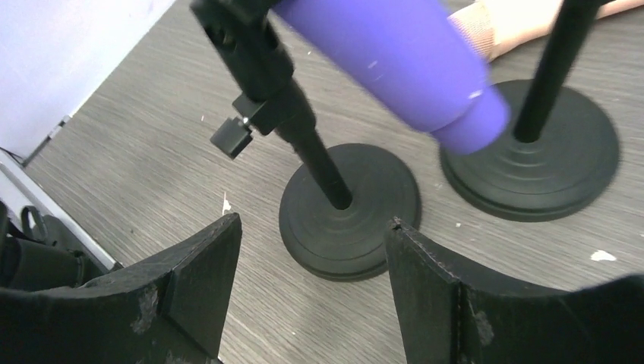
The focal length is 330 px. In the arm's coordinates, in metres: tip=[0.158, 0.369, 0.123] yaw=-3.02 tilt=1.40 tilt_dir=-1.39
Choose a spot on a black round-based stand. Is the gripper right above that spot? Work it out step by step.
Black round-based stand: pixel (334, 238)
Where the gripper would land: (358, 276)
Error right in the image ≈ -0.014 m
Error up in the image ≈ 0.027 m
Image right, in the arm's axes = (cos(yaw), sin(yaw)) = (cos(-3.02), sin(-3.02)) = (-0.993, -0.121)
Image up, in the arm's axes = (-sin(yaw), cos(yaw)) = (0.121, -0.993)
Move = error right × image right + error up × image up = -0.014 × (-0.993, -0.121) + 0.027 × (0.121, -0.993) = (0.017, -0.025) m
New position = tip + move = (0.158, 0.369) + (0.017, -0.025) = (0.175, 0.344) m
Distance to move = √(0.017² + (-0.025)²) = 0.030 m
Lined up (within 0.02 m)? 0.030 ≥ 0.02, so no
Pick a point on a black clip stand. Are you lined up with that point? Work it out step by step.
Black clip stand: pixel (351, 189)
Where the gripper would land: (358, 276)
Error right in the image ≈ 0.002 m
Error up in the image ≈ 0.063 m
Image right, in the arm's axes = (cos(yaw), sin(yaw)) = (cos(-3.02), sin(-3.02)) = (-0.993, -0.121)
Image up, in the arm's axes = (-sin(yaw), cos(yaw)) = (0.121, -0.993)
Move = error right × image right + error up × image up = 0.002 × (-0.993, -0.121) + 0.063 × (0.121, -0.993) = (0.006, -0.063) m
New position = tip + move = (0.158, 0.369) + (0.006, -0.063) = (0.164, 0.306) m
Distance to move = √(0.006² + (-0.063)²) = 0.063 m
Lined up (within 0.02 m)? 0.063 ≥ 0.02, so no
